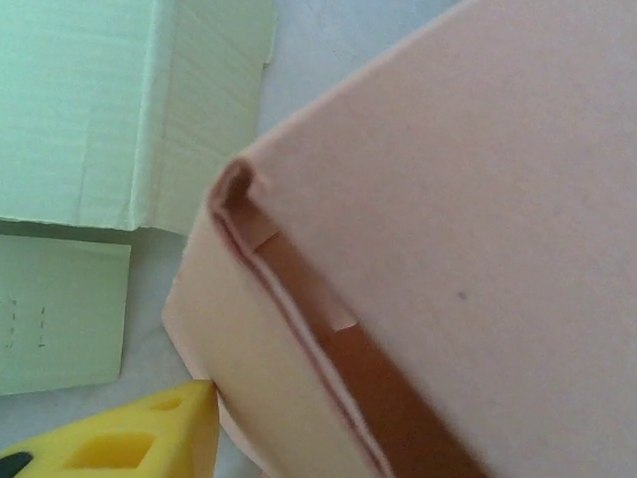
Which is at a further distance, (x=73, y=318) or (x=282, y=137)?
(x=73, y=318)

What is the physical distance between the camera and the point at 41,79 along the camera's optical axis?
3.82 inches

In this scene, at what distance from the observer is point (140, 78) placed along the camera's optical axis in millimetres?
102

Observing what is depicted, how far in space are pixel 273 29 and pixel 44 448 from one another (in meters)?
0.133

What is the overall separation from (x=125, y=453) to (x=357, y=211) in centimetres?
5.5

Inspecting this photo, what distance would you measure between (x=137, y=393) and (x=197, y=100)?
7.7 cm

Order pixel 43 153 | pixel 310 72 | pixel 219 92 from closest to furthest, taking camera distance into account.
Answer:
pixel 43 153, pixel 219 92, pixel 310 72

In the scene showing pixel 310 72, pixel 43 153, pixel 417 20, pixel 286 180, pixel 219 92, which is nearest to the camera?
pixel 286 180

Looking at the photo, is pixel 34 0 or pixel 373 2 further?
pixel 373 2

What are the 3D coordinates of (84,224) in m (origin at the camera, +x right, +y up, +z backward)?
(-0.050, 0.003, -0.094)

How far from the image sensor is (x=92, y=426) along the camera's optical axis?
69mm

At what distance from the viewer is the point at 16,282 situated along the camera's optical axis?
9.6cm

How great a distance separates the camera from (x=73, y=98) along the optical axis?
3.86 inches

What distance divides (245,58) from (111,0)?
1.58 inches

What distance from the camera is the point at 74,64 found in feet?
0.326

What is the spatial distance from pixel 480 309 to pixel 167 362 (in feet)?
0.309

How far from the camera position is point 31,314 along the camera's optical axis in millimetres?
99

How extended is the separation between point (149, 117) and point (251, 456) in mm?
90

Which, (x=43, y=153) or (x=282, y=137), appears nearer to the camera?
(x=282, y=137)

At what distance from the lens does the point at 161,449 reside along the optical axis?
0.209 ft

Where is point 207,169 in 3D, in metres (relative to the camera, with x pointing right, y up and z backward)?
(-0.028, 0.018, -0.115)

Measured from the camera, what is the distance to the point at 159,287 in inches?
4.81

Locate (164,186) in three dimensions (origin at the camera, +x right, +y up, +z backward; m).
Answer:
(-0.035, 0.012, -0.102)
